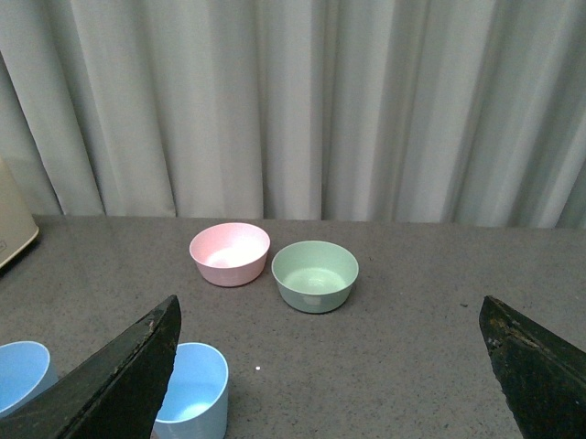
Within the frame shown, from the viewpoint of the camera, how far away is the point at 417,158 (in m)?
0.684

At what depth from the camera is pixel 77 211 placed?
73.3cm

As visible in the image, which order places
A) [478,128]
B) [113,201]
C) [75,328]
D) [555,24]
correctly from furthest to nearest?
1. [113,201]
2. [478,128]
3. [555,24]
4. [75,328]

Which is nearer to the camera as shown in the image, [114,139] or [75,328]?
[75,328]

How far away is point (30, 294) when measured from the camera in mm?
530

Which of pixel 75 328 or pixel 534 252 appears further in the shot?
pixel 534 252

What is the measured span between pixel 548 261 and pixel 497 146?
221 millimetres

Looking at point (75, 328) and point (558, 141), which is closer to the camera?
point (75, 328)

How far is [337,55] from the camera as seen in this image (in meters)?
0.598

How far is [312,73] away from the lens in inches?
22.79

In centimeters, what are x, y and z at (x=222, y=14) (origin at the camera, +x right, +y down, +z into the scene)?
(-10.5, -31.0, 53.4)

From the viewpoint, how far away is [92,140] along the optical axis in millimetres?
662

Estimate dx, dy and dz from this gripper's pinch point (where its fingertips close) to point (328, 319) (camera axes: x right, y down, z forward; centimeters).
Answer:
(3.8, 10.4, 38.3)

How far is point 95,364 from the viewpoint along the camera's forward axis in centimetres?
7.1

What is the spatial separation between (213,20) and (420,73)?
0.345 meters

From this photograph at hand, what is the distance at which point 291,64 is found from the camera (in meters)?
0.579

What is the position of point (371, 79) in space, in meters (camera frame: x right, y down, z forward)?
(0.127, -0.237, 0.592)

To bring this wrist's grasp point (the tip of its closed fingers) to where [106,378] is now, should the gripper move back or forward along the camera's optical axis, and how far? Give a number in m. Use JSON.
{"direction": "back", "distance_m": 0.033}

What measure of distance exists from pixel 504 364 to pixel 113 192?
2.471 ft

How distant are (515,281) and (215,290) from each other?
0.453m

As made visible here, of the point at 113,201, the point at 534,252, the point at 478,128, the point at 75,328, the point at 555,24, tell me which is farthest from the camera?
the point at 113,201

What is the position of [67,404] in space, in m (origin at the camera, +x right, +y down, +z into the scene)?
(-0.039, 0.031, 0.062)

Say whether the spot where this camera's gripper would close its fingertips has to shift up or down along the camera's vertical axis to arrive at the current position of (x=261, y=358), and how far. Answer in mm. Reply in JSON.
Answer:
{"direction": "down", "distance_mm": 136}

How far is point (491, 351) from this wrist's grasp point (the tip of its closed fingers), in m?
0.046

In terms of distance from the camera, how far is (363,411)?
14.57 inches

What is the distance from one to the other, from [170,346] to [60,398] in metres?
0.030

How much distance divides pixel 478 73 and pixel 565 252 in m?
0.339
